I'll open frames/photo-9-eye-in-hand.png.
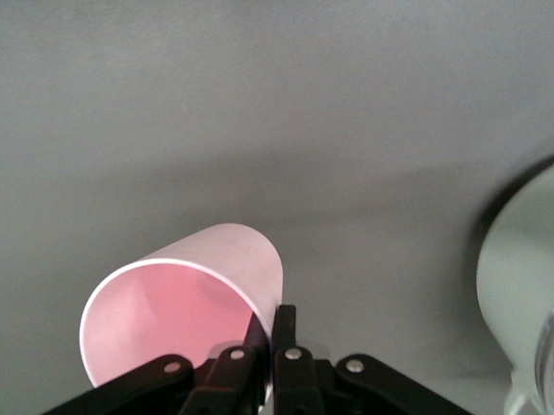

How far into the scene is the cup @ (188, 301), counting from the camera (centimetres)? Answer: approximately 21 centimetres
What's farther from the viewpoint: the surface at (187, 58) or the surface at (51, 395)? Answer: the surface at (51, 395)
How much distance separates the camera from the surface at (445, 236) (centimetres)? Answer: approximately 37 centimetres
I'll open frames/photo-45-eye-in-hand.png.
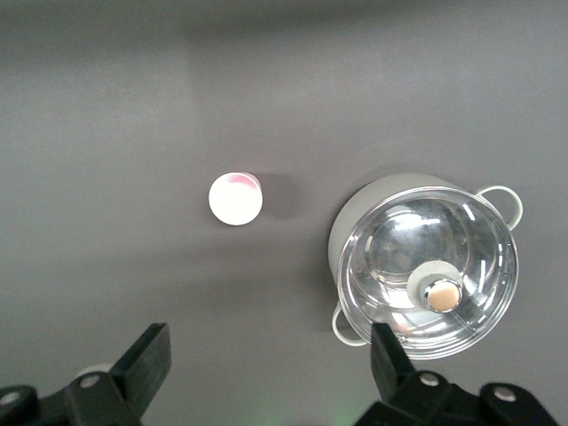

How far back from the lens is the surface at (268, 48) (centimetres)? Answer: approximately 52 centimetres
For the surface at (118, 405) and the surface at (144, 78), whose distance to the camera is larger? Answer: the surface at (144, 78)
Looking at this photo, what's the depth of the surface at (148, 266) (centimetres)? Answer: approximately 61 centimetres
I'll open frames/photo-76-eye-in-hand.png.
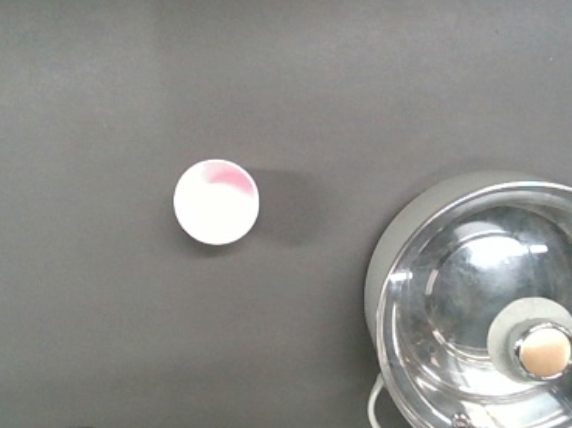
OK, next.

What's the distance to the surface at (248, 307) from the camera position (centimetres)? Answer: approximately 63 centimetres
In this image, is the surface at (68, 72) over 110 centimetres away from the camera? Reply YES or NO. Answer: NO
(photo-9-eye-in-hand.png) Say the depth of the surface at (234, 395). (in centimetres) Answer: approximately 9 centimetres
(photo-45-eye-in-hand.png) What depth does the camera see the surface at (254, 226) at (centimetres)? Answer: approximately 59 centimetres
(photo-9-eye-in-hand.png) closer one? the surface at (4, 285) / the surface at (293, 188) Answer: the surface at (293, 188)
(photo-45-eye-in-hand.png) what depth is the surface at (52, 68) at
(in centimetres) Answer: approximately 54 centimetres
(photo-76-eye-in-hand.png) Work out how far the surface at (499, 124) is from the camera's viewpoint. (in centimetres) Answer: approximately 60 centimetres
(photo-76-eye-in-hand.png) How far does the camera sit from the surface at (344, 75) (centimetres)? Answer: approximately 60 centimetres
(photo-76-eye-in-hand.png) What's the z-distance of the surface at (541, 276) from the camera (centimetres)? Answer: approximately 57 centimetres
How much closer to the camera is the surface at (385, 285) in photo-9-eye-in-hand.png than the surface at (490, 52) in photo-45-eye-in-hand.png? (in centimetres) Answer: 12 centimetres
